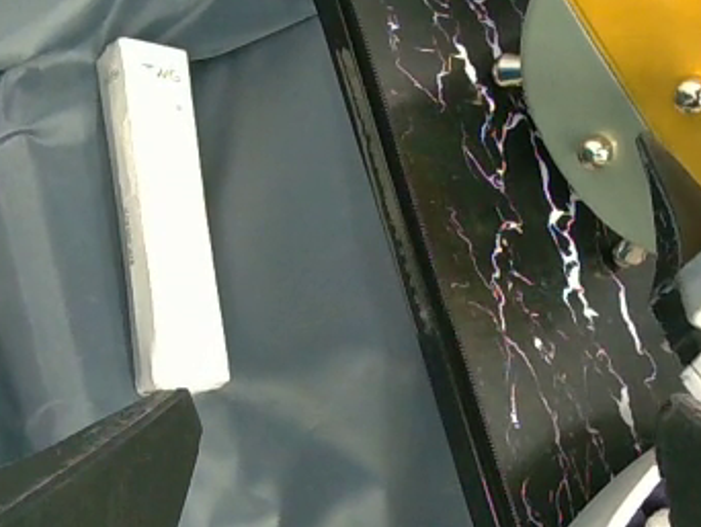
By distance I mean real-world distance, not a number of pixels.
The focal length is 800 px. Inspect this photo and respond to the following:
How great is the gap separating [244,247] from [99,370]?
0.086 m

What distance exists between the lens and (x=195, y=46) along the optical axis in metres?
0.405

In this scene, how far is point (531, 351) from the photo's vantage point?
1.659ft

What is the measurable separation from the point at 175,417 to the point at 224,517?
0.249m

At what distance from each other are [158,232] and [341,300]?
88 mm

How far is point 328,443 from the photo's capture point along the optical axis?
369 mm

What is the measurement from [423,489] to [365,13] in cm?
31.9

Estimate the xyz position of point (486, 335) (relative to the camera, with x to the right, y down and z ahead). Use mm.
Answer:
(85, 45, 491)

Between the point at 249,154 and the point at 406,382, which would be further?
the point at 249,154

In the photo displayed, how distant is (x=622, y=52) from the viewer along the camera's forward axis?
0.461 metres

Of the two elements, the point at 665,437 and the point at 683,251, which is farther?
the point at 683,251

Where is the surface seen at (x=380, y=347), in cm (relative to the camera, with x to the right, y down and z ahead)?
(1.3, 3.7, 35.0)

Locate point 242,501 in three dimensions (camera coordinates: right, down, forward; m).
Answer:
(-0.050, 0.113, 0.379)

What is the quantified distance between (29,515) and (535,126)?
49.2 cm

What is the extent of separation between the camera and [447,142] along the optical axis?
0.525 m

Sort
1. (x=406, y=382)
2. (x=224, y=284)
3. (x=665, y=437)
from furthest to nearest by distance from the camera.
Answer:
(x=224, y=284)
(x=406, y=382)
(x=665, y=437)

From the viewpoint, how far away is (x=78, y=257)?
1.193 ft

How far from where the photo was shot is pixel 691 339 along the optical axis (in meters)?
0.289

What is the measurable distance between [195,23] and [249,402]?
0.602ft

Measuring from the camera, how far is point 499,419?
1.561ft

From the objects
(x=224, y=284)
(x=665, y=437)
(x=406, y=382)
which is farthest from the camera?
(x=224, y=284)

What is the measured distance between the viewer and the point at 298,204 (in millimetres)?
372
